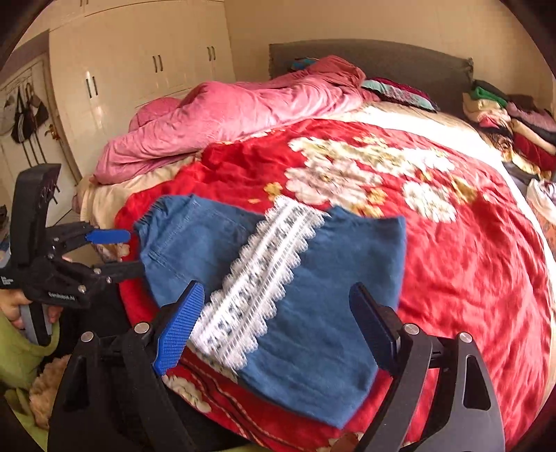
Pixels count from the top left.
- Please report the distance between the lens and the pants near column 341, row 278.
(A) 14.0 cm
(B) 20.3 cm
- (B)
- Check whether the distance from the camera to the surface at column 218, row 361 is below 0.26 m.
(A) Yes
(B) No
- (A)
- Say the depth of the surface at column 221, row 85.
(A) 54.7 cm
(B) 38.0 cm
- (A)
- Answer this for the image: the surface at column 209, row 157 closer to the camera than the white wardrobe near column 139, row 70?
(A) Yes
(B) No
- (A)
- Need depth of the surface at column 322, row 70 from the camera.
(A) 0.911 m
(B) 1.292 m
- (B)
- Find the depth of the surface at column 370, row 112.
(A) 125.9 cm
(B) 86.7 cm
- (B)
